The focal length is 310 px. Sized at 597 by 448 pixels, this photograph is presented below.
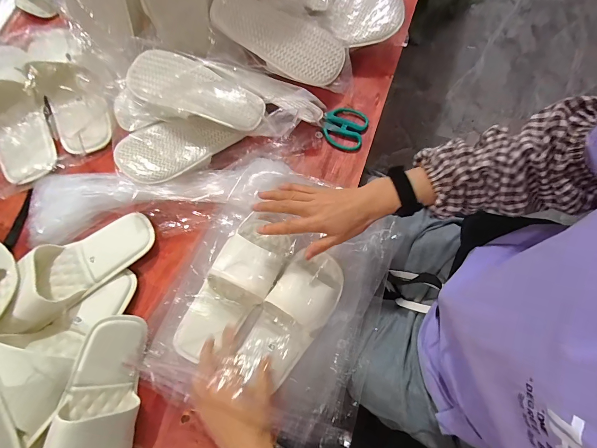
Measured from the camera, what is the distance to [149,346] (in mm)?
466

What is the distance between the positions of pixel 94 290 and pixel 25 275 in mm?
86

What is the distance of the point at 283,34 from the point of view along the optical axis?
21.32 inches

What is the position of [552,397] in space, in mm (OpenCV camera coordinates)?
(166, 114, 192)

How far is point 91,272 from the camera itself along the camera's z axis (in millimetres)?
492

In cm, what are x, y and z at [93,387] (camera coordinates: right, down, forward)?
(-27.6, 22.1, 42.7)

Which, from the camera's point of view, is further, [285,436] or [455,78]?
[455,78]

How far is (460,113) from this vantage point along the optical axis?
1160mm

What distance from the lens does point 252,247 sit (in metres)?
0.474

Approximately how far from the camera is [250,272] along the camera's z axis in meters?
0.456

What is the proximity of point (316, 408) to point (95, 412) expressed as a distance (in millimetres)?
301

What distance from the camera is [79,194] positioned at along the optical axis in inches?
20.60

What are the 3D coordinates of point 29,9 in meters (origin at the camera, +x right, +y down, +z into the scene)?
(-0.536, -0.429, 0.638)

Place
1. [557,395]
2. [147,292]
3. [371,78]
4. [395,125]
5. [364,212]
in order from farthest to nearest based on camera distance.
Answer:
[395,125] > [371,78] > [147,292] > [364,212] > [557,395]

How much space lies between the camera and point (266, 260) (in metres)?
0.470

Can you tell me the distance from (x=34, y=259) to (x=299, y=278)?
397 millimetres

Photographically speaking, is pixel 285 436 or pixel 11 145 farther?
pixel 11 145

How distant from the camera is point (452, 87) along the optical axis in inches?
47.57

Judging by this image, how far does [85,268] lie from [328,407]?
1.406 ft

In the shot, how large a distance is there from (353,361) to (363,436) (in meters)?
0.214

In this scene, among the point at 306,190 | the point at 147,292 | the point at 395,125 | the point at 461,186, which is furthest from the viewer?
the point at 395,125

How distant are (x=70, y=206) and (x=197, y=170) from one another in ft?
0.687

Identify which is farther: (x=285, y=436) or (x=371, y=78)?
(x=371, y=78)
